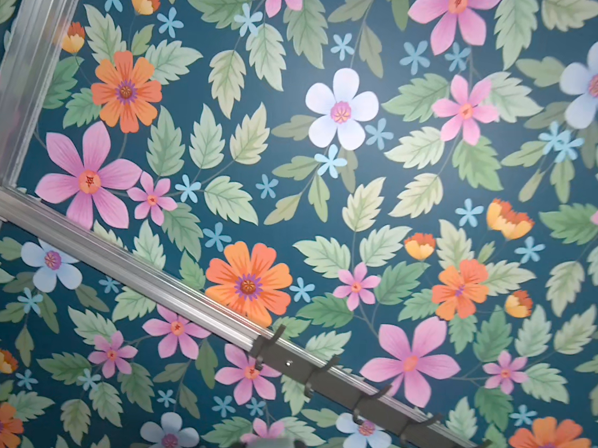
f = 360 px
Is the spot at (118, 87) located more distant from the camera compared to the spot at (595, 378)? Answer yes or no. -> No
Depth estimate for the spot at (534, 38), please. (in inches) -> 17.9
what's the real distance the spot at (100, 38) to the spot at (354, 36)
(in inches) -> 12.0
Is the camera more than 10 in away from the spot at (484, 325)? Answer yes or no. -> Yes
